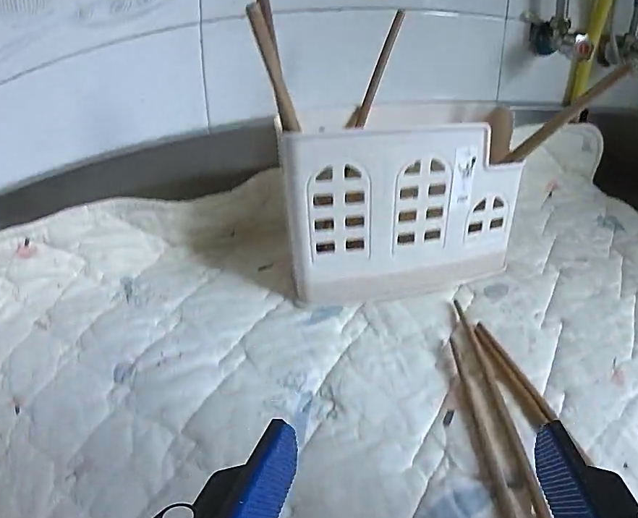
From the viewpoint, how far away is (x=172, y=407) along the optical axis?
0.913 ft

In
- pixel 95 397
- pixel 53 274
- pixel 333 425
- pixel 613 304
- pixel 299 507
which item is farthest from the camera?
pixel 53 274

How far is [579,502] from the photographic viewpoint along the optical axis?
0.230 ft

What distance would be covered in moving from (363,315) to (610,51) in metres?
0.485

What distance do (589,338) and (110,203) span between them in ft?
1.457

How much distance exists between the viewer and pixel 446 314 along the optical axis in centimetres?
33.7

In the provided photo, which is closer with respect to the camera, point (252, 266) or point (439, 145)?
point (439, 145)

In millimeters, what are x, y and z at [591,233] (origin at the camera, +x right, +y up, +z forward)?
(299, 36, 430)

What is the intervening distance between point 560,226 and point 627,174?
0.828 feet

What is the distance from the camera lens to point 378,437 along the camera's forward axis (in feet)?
0.814

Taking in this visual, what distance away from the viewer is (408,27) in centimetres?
42.1

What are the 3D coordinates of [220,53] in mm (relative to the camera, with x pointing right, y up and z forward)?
(-103, 197, 394)

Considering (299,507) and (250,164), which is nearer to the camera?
(299,507)

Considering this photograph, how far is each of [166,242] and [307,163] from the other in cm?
21.0

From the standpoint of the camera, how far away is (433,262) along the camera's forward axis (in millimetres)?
352

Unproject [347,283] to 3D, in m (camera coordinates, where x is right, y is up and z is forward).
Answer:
(0.022, -0.019, 0.349)

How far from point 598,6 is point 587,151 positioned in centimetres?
20.4

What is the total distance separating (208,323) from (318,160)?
15.4 centimetres

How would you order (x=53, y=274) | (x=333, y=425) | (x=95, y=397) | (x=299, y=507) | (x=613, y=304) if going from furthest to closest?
(x=53, y=274) > (x=613, y=304) > (x=95, y=397) > (x=333, y=425) > (x=299, y=507)

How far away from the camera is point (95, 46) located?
1.161 feet

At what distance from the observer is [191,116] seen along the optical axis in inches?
16.53

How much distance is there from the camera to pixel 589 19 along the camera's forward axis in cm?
43.9

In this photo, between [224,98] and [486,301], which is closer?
[486,301]
